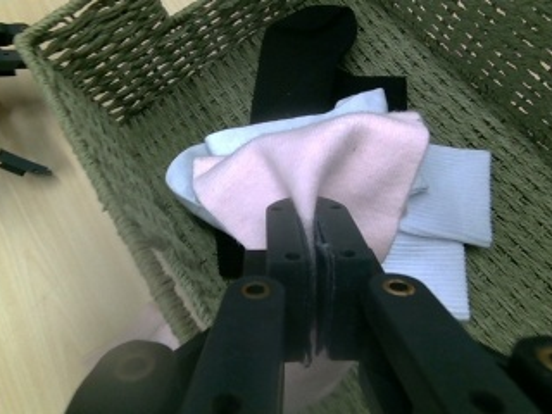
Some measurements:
depth from camera for point (321, 242)
Approximately 0.089 meters.

Can you tell me whether point (487, 119) or point (161, 278) is closer to the camera?
Point (161, 278).

What's the depth to point (206, 275)?
Approximately 0.266 meters.

How far into the scene is the blue cloth seen at (449, 207), counting from the camera?
Approximately 0.250 meters.

How far is point (9, 294) from me, looking through this camera?
Approximately 0.301 meters.

